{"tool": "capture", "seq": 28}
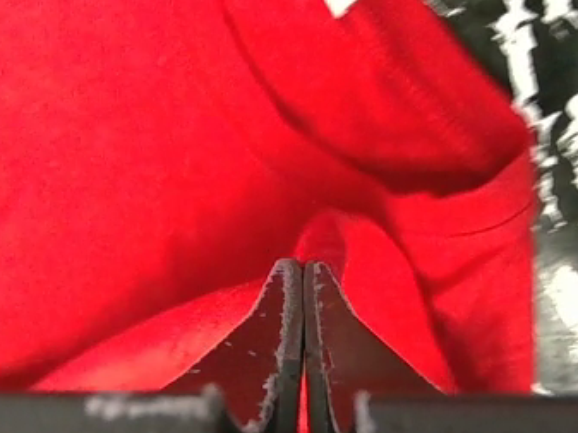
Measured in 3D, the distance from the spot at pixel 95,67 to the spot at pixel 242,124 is 3 inches.
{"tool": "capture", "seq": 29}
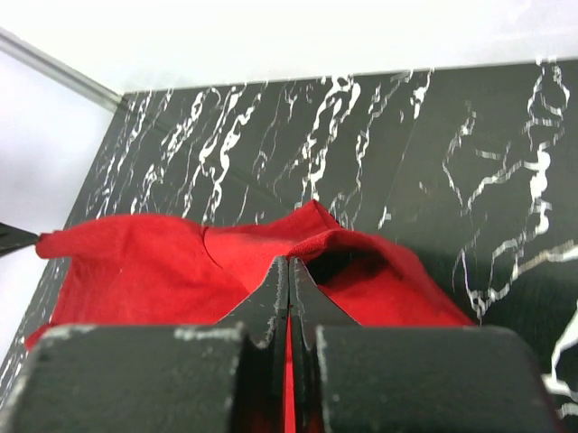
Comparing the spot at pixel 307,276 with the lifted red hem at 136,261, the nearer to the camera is the spot at pixel 307,276.
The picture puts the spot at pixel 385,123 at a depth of 12 inches.
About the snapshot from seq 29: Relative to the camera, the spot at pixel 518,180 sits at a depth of 9 inches.
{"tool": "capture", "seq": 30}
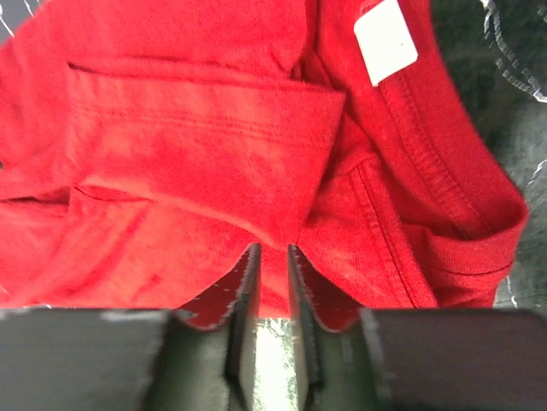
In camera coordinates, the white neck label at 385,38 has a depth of 5 inches.
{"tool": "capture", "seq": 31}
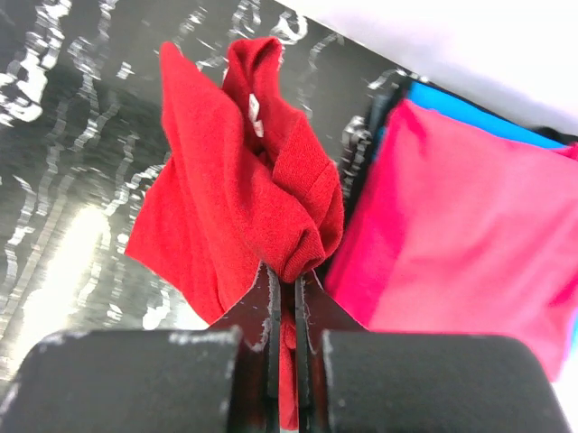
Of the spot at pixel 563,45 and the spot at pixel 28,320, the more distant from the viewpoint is the spot at pixel 28,320.
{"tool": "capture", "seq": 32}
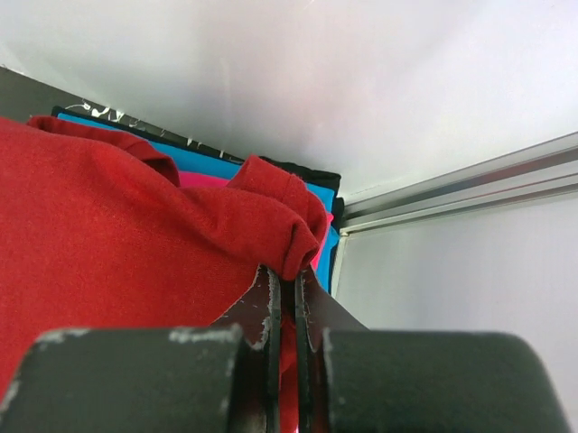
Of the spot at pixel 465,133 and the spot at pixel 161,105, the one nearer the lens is the spot at pixel 465,133.
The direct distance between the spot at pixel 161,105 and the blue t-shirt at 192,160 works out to 2 inches.
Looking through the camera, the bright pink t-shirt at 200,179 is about 10 inches away.
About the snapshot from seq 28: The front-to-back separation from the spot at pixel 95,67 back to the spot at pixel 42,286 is 2 inches.
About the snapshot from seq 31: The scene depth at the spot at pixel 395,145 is 11 inches.
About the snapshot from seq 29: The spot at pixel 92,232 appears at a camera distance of 18 inches.
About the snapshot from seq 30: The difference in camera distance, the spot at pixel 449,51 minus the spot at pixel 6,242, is -9 inches.
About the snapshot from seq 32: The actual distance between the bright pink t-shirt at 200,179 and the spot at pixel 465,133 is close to 7 inches.
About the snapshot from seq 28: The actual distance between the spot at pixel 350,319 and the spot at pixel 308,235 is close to 6 inches.
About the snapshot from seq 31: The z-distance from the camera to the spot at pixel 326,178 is 5 inches.
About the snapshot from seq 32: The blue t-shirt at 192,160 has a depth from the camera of 11 inches.
